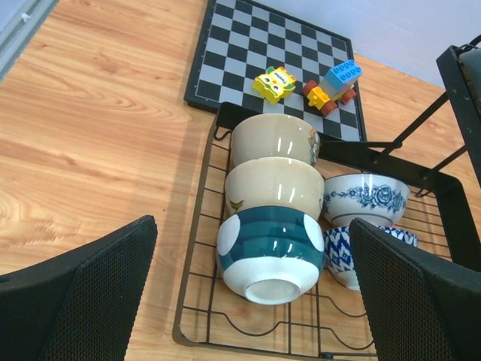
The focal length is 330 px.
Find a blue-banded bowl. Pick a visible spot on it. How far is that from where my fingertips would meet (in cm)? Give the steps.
Where the fingertips would meet: at (250, 224), depth ≈ 14.9 cm
Blue-banded bowl: at (269, 248), depth ≈ 29.2 cm
Forward = object depth - fingertip depth = 29.2 - 14.9 = 14.3 cm
Right of the fingertips ≈ 1.6 cm
Down from the fingertips ≈ 3.9 cm
Straight-line distance = √(forward² + right² + down²) = √(14.3² + 1.6² + 3.9²) = 14.9 cm
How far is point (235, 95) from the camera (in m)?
0.51
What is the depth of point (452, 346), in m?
0.07
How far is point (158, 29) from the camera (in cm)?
55.2
